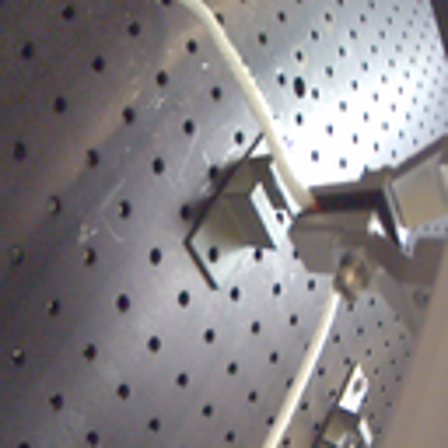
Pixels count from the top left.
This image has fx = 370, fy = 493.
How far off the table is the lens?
The camera is at 17 centimetres.
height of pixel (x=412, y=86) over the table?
It's 0 centimetres up.
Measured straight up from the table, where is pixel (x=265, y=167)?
Its height is 2 centimetres.
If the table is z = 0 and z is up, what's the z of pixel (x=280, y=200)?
Its height is 2 centimetres.
